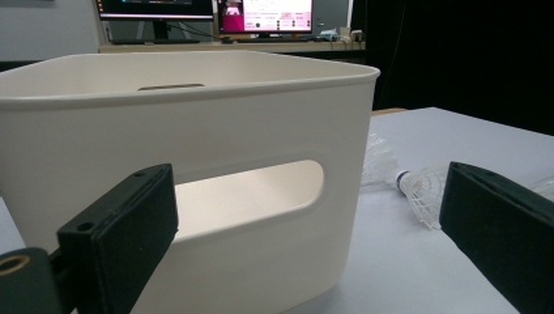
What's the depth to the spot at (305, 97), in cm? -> Roughly 12.4 cm.
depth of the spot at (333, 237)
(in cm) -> Roughly 17.1 cm.
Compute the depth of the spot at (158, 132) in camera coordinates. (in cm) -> Roughly 10.2 cm.
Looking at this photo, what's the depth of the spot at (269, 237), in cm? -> Roughly 14.5 cm.
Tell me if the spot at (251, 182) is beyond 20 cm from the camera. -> Yes.
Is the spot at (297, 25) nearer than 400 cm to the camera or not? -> Yes.
